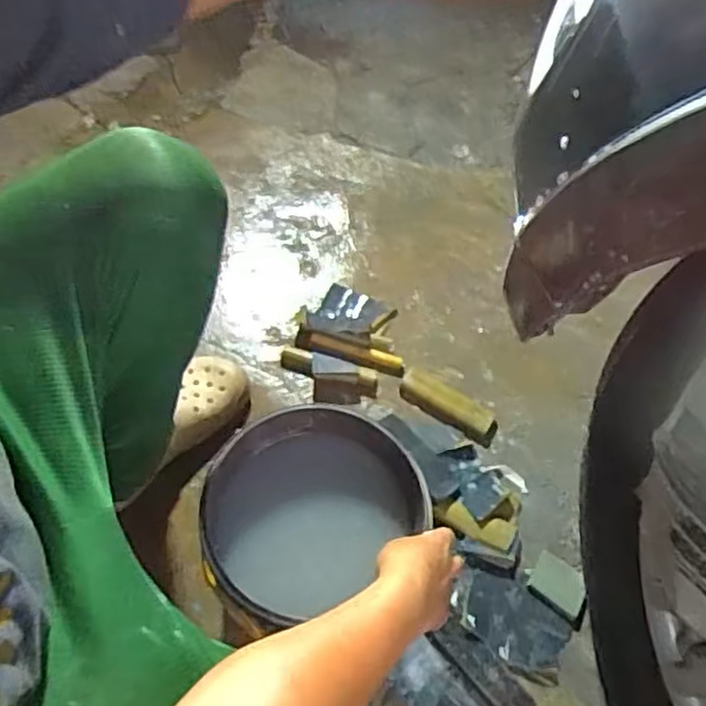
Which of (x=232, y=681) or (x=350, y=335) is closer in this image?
(x=232, y=681)

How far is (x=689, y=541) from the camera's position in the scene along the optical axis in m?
0.695

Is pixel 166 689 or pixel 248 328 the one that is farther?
pixel 248 328

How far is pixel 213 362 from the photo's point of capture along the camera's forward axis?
1019 millimetres

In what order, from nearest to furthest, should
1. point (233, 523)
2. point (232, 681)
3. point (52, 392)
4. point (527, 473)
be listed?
point (232, 681)
point (52, 392)
point (233, 523)
point (527, 473)

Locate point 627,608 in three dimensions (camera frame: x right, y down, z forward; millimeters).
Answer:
(333, 309, 864)

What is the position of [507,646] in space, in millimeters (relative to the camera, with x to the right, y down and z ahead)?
(195, 370, 896)

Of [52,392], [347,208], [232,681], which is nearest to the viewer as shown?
[232,681]

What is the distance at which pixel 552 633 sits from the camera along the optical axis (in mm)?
922

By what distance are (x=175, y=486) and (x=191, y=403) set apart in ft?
0.378

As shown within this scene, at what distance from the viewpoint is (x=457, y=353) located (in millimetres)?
1112

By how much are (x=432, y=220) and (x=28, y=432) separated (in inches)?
34.47

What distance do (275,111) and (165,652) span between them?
3.621 ft

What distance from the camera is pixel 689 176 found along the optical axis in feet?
1.297

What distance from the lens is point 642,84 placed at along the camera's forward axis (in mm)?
419

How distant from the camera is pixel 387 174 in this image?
4.285 ft

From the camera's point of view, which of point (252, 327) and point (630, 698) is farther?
point (252, 327)

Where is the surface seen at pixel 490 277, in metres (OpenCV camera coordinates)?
(0.234, -0.129, 1.211)

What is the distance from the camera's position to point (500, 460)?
40.94 inches

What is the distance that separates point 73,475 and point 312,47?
1191 mm

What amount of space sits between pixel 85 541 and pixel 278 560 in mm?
296

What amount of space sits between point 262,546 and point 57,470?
0.304 m

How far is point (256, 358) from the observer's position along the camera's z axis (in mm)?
1082
